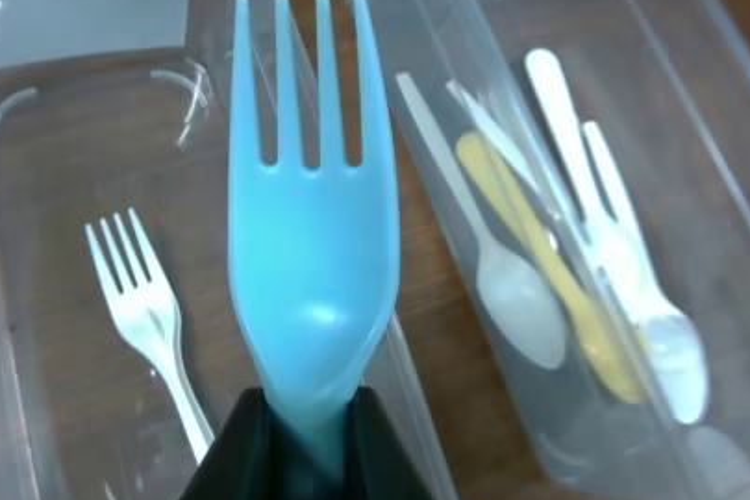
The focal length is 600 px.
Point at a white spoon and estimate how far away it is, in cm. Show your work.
Position in the image: (673, 341)
Edge pixels: (529, 54), (704, 412)
Span in pixels = sqrt((704 - 529)**2 + (412 - 54)**2) = 398 px
True span ~ 21.3 cm
Depth = focal length * true span / span in pixels = 600 * 21.3 / 398 = 32.1 cm
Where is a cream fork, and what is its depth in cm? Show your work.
Position in the image: (141, 302)
Edge pixels: (132, 347), (180, 327)
Span in pixels = sqrt((180 - 132)**2 + (347 - 327)**2) = 52 px
True span ~ 2.1 cm
Depth = focal length * true span / span in pixels = 600 * 2.1 / 52 = 24.2 cm
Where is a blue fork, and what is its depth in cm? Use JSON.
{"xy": [315, 215], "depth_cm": 9.2}
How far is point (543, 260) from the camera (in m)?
0.311
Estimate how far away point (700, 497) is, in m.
0.220
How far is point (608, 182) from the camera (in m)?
0.335
